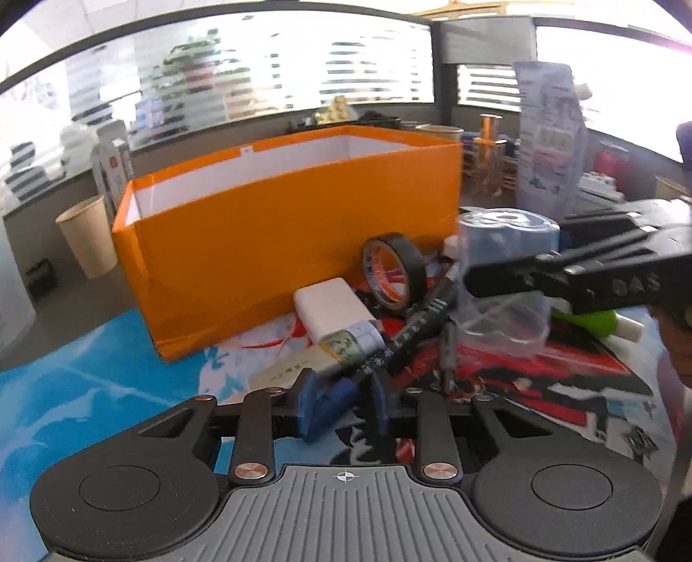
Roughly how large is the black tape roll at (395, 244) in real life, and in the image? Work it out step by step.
Real size ≈ 5.3 cm
Edge pixels: (386, 234), (405, 309)
Size in pixels = sqrt((405 - 386)^2 + (309 - 234)^2) = 77 px
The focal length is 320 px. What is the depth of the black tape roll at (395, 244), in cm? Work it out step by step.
Distance = focal length * real size / size in pixels = 320 * 5.3 / 77 = 22.0 cm
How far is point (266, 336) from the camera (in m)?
0.223
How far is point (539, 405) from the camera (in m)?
0.158
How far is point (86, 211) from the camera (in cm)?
28.2
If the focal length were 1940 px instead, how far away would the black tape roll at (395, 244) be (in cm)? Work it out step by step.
Distance = focal length * real size / size in pixels = 1940 * 5.3 / 77 = 133.5 cm
